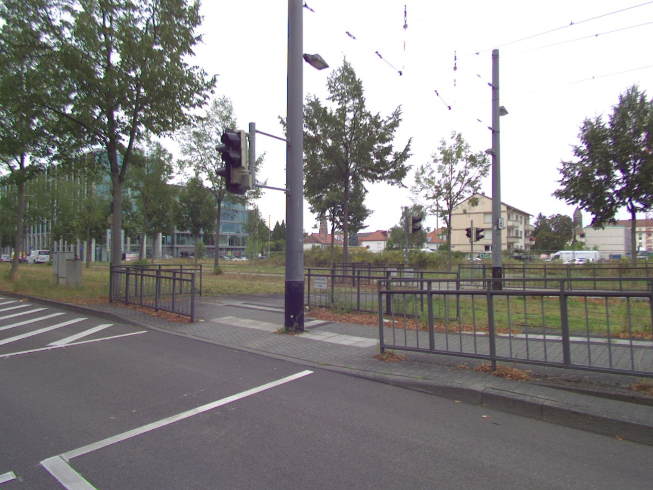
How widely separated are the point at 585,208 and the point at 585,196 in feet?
2.07

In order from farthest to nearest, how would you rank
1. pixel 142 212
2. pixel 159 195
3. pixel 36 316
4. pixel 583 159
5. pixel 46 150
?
pixel 142 212, pixel 159 195, pixel 583 159, pixel 46 150, pixel 36 316

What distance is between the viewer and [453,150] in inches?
1200

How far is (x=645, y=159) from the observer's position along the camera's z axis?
75.5 feet

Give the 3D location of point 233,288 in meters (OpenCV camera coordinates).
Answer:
(-3.38, 1.53, 15.44)

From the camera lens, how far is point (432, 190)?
30480 mm

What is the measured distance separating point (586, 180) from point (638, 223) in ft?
11.3

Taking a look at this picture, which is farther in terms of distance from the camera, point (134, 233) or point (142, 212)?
point (134, 233)

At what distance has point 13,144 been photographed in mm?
10669

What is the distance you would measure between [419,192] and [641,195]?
1251 cm

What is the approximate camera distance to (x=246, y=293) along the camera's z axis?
13.5m

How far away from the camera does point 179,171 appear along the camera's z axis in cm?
2650

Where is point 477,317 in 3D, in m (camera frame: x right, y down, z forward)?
(2.74, 1.28, 8.05)

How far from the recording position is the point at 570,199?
2591 centimetres

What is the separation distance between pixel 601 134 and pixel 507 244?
5695cm

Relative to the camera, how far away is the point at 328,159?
18.6m

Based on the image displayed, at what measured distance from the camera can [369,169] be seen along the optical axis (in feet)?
70.5

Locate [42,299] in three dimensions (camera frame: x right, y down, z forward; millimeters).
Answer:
(-7978, 1499, 11572)

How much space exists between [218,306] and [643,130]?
23262 millimetres

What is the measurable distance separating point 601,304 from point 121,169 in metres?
13.4

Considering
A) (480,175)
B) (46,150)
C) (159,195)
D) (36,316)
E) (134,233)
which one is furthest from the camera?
(134,233)

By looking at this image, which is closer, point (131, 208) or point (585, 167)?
point (585, 167)

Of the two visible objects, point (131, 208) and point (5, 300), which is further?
point (131, 208)
